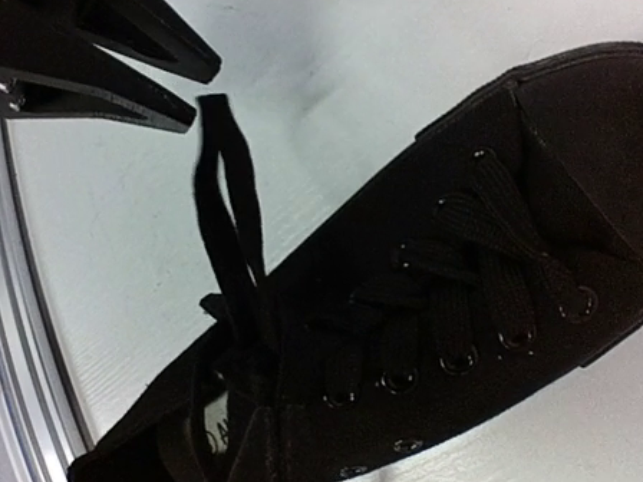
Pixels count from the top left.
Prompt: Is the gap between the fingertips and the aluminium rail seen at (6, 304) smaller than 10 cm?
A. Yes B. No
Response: B

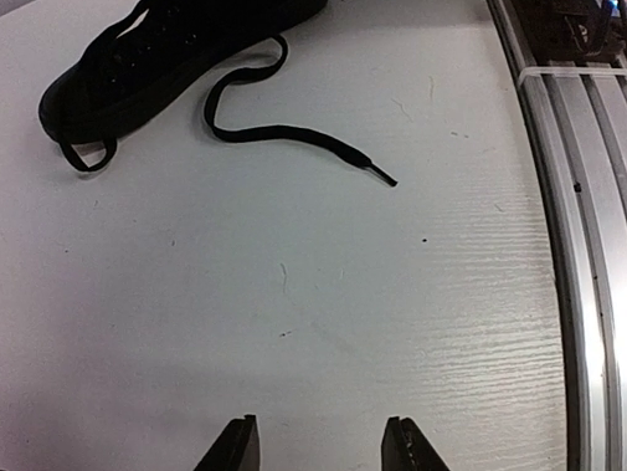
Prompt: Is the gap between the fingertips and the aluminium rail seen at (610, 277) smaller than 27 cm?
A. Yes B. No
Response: A

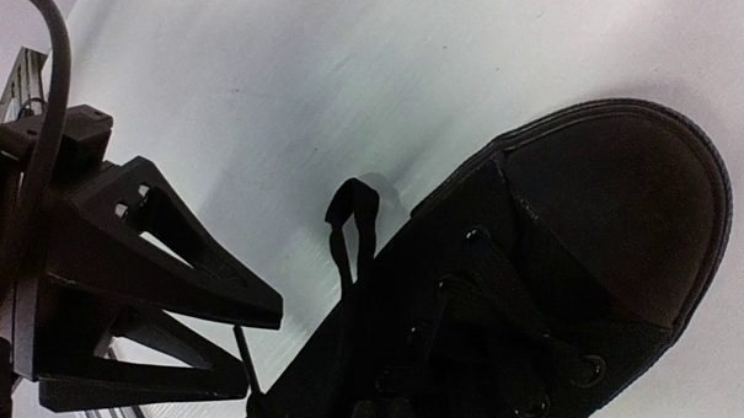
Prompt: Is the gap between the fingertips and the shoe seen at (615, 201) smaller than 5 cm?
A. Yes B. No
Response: B

